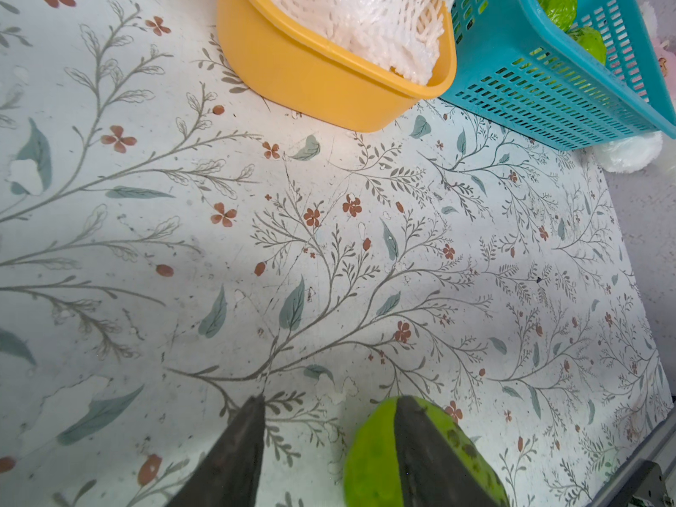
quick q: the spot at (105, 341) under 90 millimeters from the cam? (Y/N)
N
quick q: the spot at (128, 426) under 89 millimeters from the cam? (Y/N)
N
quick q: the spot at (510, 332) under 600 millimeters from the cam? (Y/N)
Y
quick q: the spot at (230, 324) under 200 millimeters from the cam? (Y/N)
Y
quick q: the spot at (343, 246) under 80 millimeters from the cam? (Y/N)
N
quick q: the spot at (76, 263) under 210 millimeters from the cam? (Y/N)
Y
